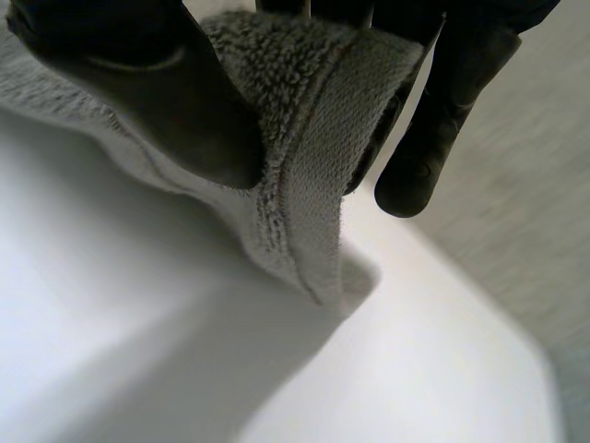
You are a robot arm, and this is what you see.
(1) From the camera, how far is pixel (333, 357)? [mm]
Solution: about 316 millimetres
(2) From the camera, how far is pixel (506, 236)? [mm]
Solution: about 588 millimetres
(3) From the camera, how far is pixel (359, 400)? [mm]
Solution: about 300 millimetres
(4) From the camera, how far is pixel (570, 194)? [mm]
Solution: about 532 millimetres
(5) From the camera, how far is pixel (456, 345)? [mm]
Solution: about 454 millimetres
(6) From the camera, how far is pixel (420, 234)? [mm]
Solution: about 652 millimetres
